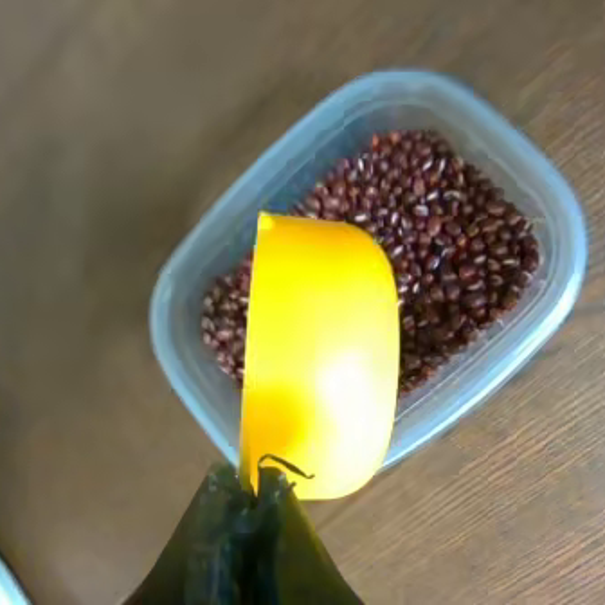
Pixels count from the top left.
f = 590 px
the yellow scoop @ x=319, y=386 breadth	3.0 cm
